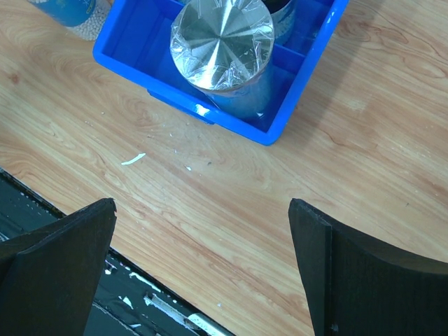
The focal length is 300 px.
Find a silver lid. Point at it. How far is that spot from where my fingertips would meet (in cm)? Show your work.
Where the fingertips would meet: at (200, 206), depth ≈ 14.9 cm
Silver lid: at (222, 28), depth ≈ 19.3 cm
Forward = object depth − fingertip depth = 19.3 − 14.9 = 4.4 cm
Right of the fingertips ≈ 1.2 cm
Down from the fingertips ≈ -10.8 cm
Straight-line distance = √(forward² + right² + down²) = √(4.4² + 1.2² + (-10.8)²) = 11.7 cm
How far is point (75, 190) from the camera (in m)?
0.389
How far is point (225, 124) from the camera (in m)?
0.267
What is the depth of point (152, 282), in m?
0.370
